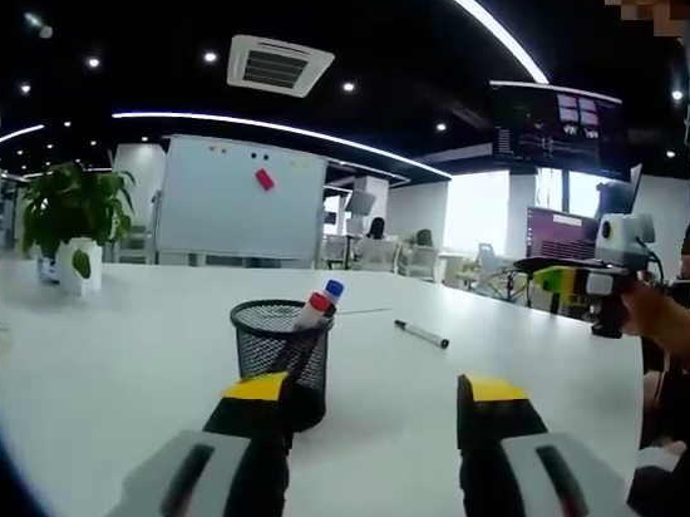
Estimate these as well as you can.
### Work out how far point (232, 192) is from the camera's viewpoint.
It's about 125.6 centimeters away.

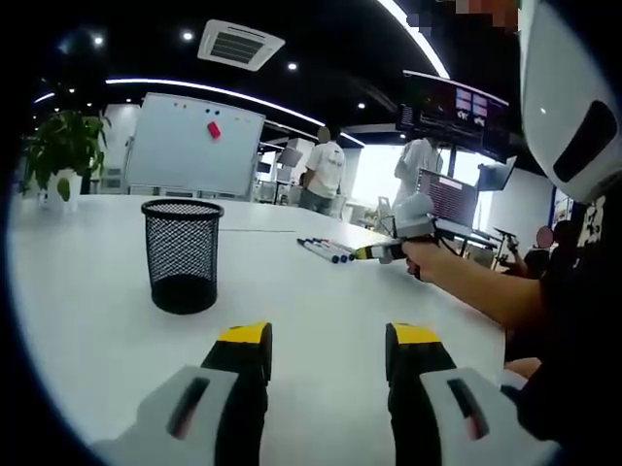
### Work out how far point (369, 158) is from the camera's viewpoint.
It's about 539.0 centimeters away.

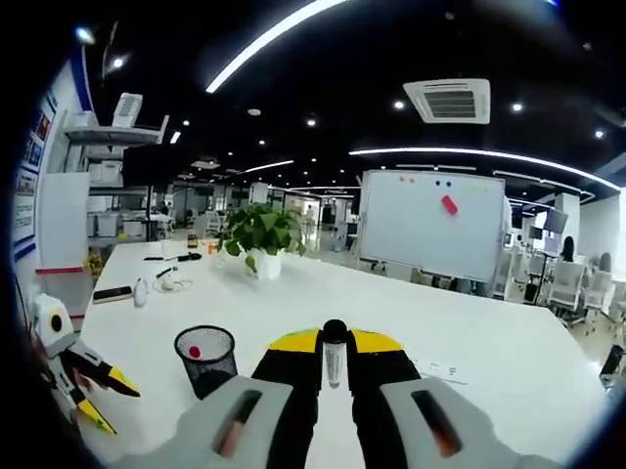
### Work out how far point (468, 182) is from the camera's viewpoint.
It's about 96.0 centimeters away.

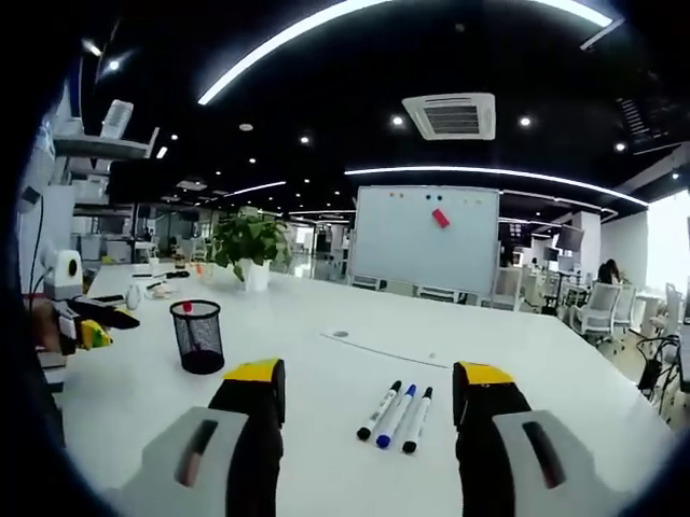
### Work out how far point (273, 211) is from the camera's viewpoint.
It's about 513.6 centimeters away.

